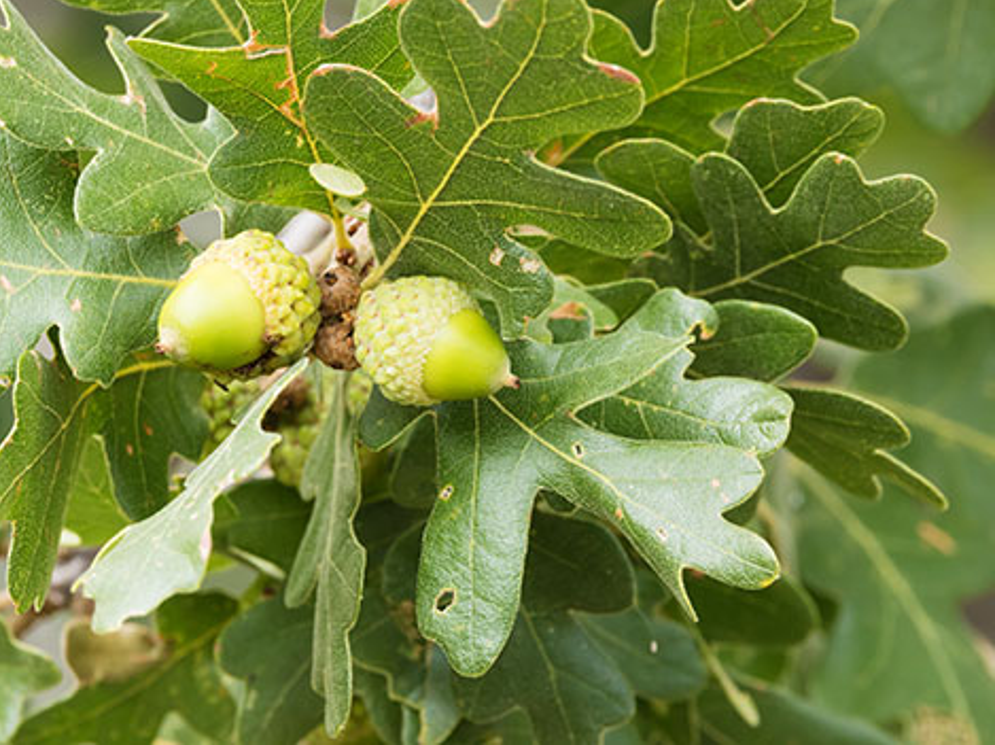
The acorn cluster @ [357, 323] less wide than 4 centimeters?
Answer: yes
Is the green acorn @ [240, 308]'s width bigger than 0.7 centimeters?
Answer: yes
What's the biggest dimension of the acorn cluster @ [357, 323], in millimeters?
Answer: about 43 millimeters
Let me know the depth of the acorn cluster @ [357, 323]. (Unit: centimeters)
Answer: about 26.0 centimeters
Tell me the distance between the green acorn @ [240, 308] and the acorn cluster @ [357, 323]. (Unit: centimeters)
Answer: about 1.6 centimeters
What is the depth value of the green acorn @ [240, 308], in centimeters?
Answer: about 25.2 centimeters
